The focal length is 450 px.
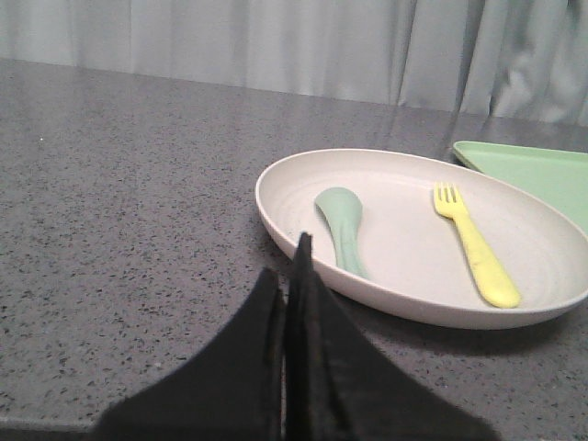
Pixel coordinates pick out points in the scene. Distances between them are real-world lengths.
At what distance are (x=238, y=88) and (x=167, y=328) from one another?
0.579 metres

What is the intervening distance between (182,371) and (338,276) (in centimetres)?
17.6

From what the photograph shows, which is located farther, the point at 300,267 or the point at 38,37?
the point at 38,37

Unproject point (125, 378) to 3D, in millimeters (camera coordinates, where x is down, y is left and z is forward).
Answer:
(74, 70, 189)

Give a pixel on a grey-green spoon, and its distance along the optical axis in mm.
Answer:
(342, 225), 314 mm

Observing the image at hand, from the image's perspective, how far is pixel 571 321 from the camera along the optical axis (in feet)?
0.878

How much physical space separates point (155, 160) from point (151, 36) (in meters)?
0.386

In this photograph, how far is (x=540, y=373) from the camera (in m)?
0.224

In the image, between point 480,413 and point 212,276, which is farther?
point 212,276

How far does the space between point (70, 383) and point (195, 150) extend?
0.966 feet

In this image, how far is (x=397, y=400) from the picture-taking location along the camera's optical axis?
0.063 meters

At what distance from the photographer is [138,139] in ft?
1.508

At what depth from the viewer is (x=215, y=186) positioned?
14.82 inches

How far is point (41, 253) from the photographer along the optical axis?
0.261 m

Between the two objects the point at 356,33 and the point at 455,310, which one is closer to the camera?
the point at 455,310

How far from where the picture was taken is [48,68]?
69.6 centimetres

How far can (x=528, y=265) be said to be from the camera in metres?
0.313

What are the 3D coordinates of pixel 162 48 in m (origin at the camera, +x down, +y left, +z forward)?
(-0.242, 0.212, 0.724)
